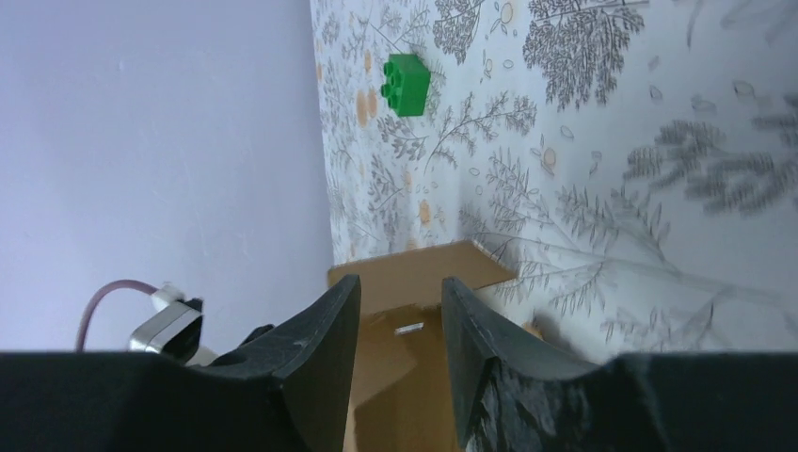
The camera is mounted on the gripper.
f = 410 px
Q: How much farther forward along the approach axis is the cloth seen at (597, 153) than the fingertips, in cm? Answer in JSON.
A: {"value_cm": 3.8}
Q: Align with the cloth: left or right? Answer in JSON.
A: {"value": "right"}
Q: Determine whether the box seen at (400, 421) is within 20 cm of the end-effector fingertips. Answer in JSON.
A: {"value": true}
